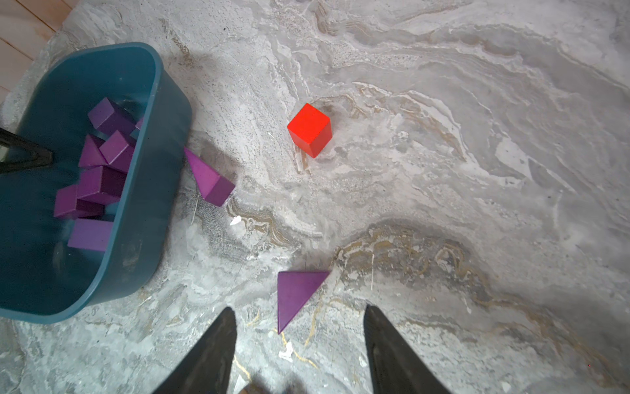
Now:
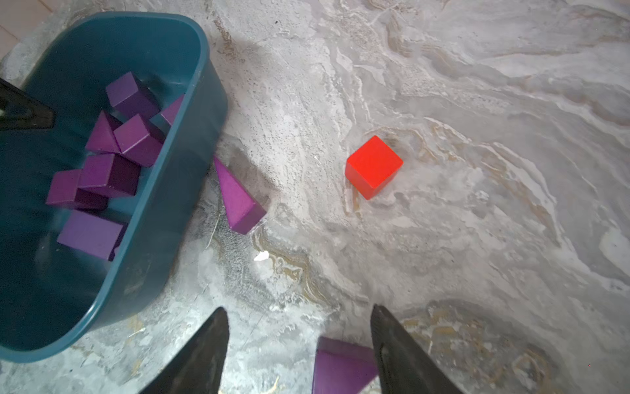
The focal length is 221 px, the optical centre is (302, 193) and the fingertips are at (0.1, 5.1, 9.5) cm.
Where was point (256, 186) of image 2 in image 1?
[224, 167]
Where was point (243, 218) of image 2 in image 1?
[211, 192]
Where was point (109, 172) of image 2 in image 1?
[101, 181]
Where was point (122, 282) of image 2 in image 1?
[119, 258]
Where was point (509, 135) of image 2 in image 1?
[420, 82]
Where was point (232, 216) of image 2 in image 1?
[203, 190]
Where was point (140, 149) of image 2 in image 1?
[124, 158]
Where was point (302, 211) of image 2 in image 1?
[263, 178]
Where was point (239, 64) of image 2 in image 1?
[198, 71]
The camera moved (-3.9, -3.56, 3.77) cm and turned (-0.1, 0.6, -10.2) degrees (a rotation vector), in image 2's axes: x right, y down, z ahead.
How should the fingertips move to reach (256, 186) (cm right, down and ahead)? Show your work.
Same point in image 1: (224, 167)
Lens distortion: small
With the camera's turn undone = (224, 167) rotated by (0.1, -0.6, 10.2) degrees = (227, 153)
Parallax in y = 153 - 186 = -33 px
Pixels from centre = 153 - 193 = -40 px
Depth = (focal length * move down - pixels from centre * move ahead) / parallax = (221 * (-3.56) - (-40) * 3.77) / (-33) = (-786.76 - (-150.8)) / (-33) = -635.96 / (-33) = 19.3 cm
Right of the camera = (x - centre x) * depth / focal length = (256 - 302) * 19.3 / 221 = -4.0 cm
Down from the camera = (y - centre y) * depth / focal length = (186 - 193) * 19.3 / 221 = -0.6 cm
From the fingertips = (right, down, depth) - fingertips = (-4.0, -0.6, 19.3) - (0.1, 5.1, 9.5) = (-4.1, -5.7, 9.8) cm
Between the fingers? no
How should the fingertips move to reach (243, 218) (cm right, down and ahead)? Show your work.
Same point in image 1: (211, 192)
Lens distortion: small
With the camera's turn undone = (211, 192) rotated by (0.1, -0.6, 10.2) degrees = (210, 175)
Parallax in y = 175 - 218 = -43 px
Pixels from centre = 175 - 193 = -18 px
Depth = (focal length * move down - pixels from centre * move ahead) / parallax = (221 * (-3.56) - (-18) * 3.77) / (-43) = (-786.76 - (-67.86)) / (-43) = -718.9 / (-43) = 16.7 cm
Right of the camera = (x - centre x) * depth / focal length = (243 - 302) * 16.7 / 221 = -4.5 cm
Down from the camera = (y - centre y) * depth / focal length = (218 - 193) * 16.7 / 221 = 1.9 cm
From the fingertips = (right, down, depth) - fingertips = (-4.5, 1.9, 16.7) - (0.1, 5.1, 9.5) = (-4.6, -3.2, 7.2) cm
Between the fingers? no
